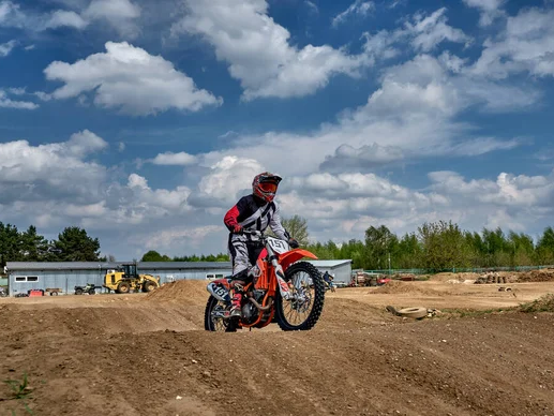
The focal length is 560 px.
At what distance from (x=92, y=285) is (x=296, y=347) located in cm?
6127

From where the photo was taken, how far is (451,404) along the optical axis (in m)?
6.14

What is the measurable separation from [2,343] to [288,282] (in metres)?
4.09

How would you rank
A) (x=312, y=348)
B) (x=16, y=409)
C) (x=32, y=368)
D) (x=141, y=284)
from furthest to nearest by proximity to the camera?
1. (x=141, y=284)
2. (x=312, y=348)
3. (x=32, y=368)
4. (x=16, y=409)

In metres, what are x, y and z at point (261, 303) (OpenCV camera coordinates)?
(-0.25, 1.59, 9.23)

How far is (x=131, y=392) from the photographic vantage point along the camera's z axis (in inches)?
214

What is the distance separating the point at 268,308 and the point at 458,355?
3.06 metres

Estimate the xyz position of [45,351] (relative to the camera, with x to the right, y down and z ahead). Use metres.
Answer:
(-2.67, 1.65, 6.51)

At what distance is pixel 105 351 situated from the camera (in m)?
6.46

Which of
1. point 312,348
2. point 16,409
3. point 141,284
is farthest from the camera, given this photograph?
point 141,284

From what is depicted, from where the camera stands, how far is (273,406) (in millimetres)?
5449

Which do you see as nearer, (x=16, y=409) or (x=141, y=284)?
(x=16, y=409)

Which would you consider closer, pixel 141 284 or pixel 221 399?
pixel 221 399

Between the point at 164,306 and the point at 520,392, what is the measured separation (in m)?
18.7

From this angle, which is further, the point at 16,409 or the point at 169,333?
the point at 169,333

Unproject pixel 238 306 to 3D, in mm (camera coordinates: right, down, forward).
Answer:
(-653, 1667, 9478)

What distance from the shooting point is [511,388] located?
6731mm

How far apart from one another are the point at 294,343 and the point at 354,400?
156 centimetres

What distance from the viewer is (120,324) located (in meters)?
17.4

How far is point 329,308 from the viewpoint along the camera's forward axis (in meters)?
21.5

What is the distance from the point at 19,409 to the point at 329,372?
125 inches

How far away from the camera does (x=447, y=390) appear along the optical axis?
6397 mm

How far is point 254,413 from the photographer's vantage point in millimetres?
5279
